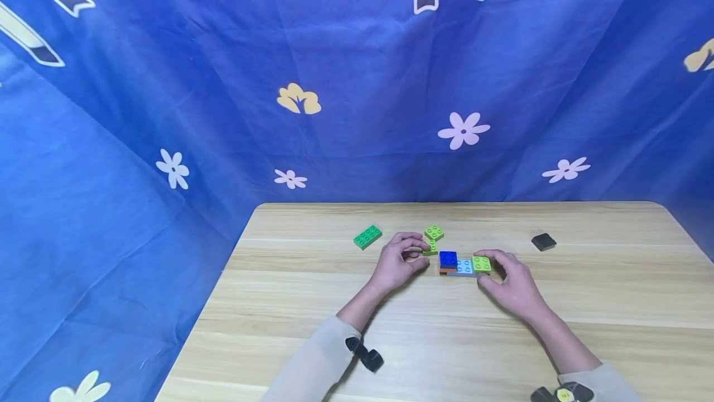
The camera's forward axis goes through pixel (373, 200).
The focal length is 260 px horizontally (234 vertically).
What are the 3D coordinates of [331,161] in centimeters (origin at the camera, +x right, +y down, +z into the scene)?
(-8.9, -9.1, 55.6)

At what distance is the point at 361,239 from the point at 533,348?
0.381m

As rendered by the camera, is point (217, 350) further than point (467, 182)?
No

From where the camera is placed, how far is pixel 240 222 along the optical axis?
0.672 metres

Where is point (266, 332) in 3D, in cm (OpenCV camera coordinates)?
(-20.3, 27.9, 49.8)

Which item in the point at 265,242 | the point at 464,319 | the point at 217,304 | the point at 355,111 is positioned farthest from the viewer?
the point at 265,242

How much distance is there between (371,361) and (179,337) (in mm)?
380

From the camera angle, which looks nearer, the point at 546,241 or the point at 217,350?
the point at 217,350

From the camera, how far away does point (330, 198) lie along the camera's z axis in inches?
27.30

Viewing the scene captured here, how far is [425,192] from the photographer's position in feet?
2.136

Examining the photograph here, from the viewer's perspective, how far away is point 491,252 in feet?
1.675

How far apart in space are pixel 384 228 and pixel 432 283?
18.2 centimetres

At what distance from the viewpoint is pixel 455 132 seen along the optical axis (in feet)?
1.561

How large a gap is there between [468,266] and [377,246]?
201 millimetres

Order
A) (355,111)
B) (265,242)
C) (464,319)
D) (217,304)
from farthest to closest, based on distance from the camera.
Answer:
(265,242) → (217,304) → (464,319) → (355,111)

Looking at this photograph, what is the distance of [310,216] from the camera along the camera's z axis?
695 millimetres

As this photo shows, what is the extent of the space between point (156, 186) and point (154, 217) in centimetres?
5.4

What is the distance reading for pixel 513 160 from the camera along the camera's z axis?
54.7 centimetres

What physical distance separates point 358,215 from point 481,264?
31.8cm

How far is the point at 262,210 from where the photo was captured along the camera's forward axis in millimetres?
709

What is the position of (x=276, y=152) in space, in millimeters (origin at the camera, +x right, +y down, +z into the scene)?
(-205, -111, 555)

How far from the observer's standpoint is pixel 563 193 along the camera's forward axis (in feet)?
2.064
